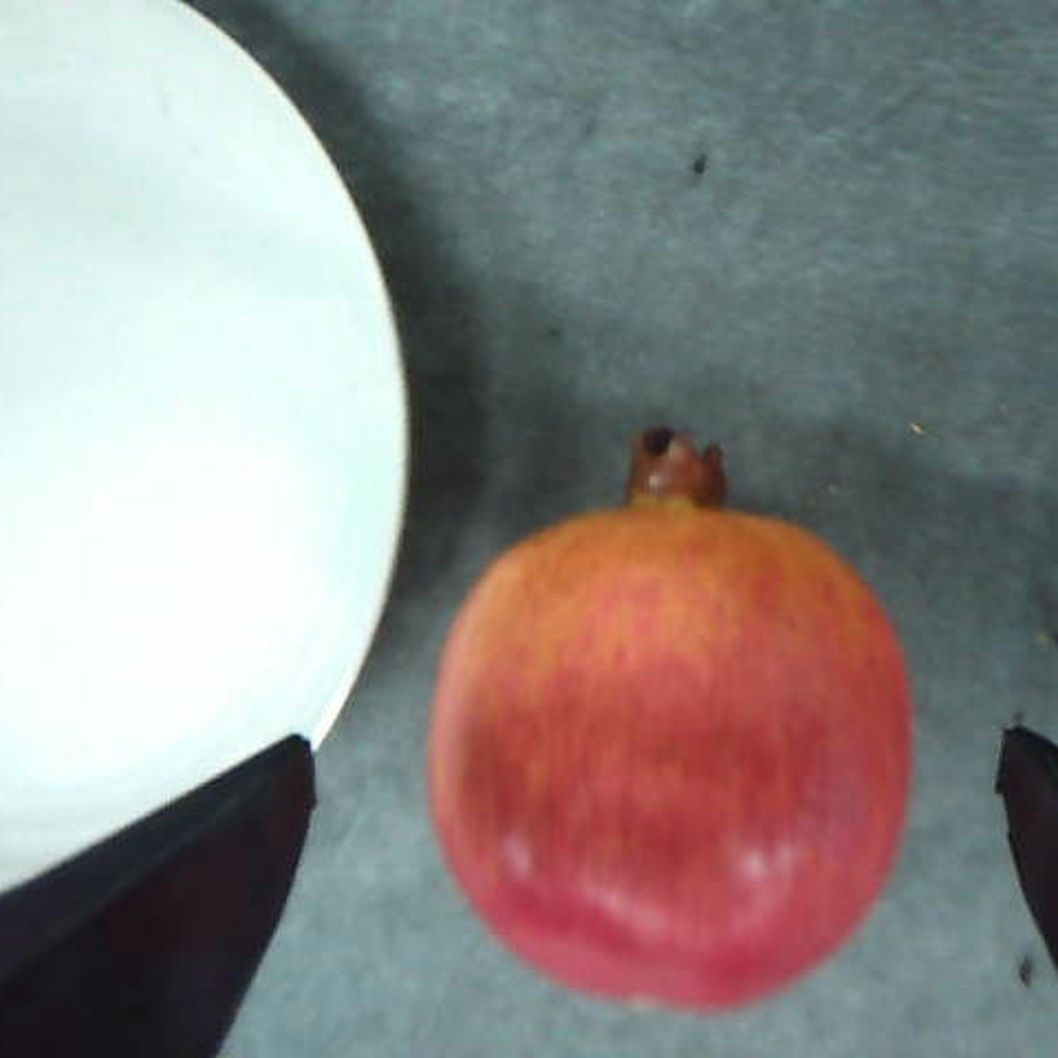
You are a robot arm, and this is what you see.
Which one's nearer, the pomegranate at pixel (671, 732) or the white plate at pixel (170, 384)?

The pomegranate.

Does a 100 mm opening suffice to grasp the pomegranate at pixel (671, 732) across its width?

Yes.

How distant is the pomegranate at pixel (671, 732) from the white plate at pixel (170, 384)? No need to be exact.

Around 15 cm.

